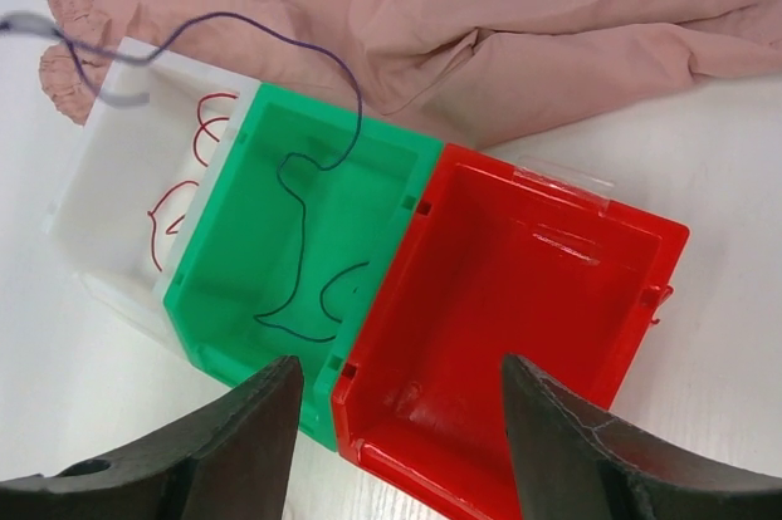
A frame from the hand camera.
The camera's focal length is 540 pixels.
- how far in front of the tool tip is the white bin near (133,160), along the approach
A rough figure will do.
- around 10 inches
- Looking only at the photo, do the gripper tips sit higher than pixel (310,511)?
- yes
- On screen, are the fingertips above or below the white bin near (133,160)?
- below
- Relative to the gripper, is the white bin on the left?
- yes
